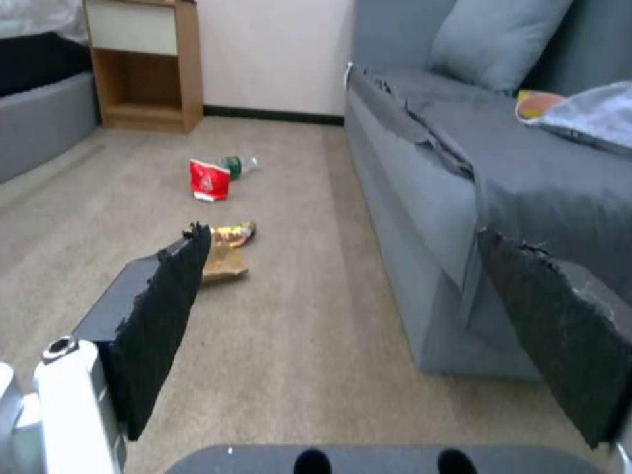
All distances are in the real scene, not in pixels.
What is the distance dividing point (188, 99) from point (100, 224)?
830 mm

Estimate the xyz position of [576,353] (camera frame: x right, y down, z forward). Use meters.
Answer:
(0.065, 0.022, 0.079)

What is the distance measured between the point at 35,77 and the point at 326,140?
3.935 ft

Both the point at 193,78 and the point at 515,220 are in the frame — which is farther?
the point at 193,78

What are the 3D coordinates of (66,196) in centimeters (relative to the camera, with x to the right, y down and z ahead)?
(-80.0, -9.8, 101.6)

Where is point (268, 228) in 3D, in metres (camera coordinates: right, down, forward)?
(-0.145, -0.020, 0.978)

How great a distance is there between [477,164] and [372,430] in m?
0.360

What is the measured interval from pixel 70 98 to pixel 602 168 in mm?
1702

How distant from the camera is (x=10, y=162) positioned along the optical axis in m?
1.052

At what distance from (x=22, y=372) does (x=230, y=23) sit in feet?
5.098

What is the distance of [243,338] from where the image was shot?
2.138ft

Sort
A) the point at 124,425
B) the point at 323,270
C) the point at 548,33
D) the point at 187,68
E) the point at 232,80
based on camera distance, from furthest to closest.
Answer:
the point at 232,80 → the point at 187,68 → the point at 548,33 → the point at 323,270 → the point at 124,425

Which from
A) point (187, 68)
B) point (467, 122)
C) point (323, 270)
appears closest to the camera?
point (467, 122)

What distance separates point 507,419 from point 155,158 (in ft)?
4.382

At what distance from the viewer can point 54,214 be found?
93.3 cm

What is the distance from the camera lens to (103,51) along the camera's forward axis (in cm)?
147.5

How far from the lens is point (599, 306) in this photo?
0.246 feet

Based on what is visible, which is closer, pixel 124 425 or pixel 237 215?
pixel 124 425

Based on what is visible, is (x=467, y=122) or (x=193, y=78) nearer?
(x=467, y=122)

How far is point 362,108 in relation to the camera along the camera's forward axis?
1.135 meters

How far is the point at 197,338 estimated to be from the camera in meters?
0.641

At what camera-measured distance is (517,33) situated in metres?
1.043

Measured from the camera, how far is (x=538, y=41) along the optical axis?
3.362 feet
